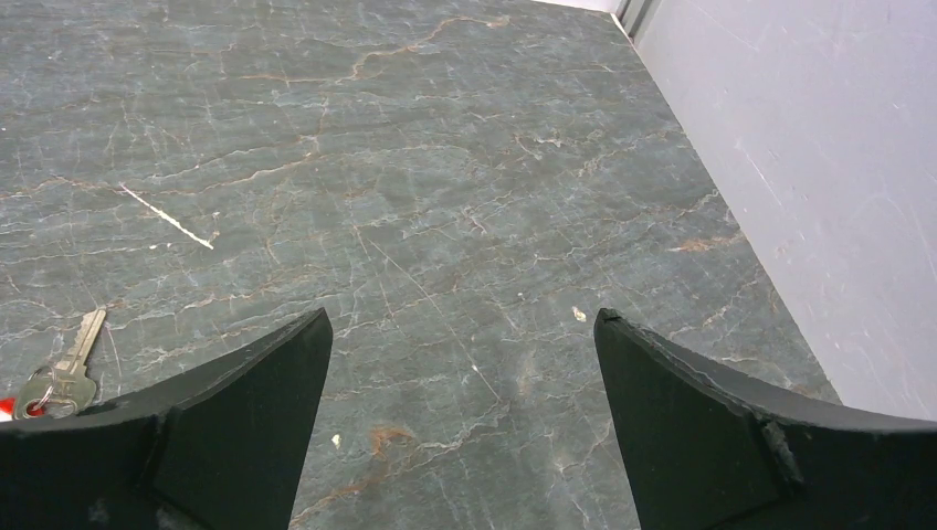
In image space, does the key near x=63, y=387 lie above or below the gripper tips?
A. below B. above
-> A
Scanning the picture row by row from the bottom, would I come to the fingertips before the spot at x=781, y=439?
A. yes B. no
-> B
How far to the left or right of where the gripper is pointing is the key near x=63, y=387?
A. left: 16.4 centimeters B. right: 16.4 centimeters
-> A
